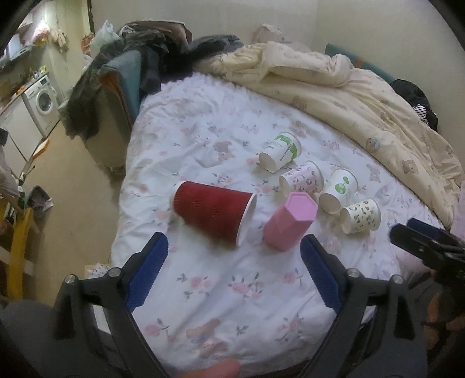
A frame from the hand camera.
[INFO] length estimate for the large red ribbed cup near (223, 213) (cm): 13.5
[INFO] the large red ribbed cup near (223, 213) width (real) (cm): 7.6
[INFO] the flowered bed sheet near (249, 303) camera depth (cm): 22.2
